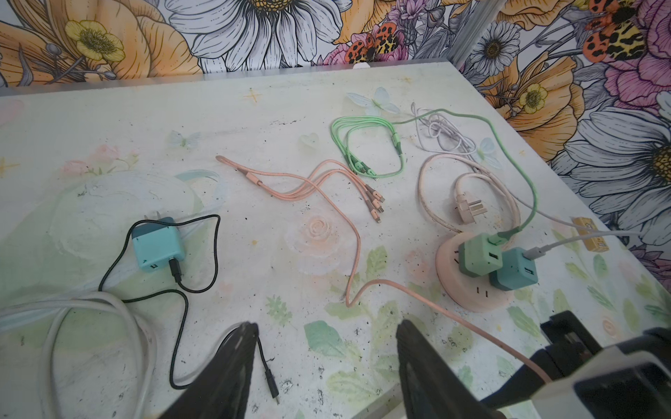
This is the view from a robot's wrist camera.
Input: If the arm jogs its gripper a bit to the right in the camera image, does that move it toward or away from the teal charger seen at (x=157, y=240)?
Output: away from
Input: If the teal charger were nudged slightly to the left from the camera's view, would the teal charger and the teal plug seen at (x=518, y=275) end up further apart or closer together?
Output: further apart
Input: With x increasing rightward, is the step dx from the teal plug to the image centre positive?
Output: no
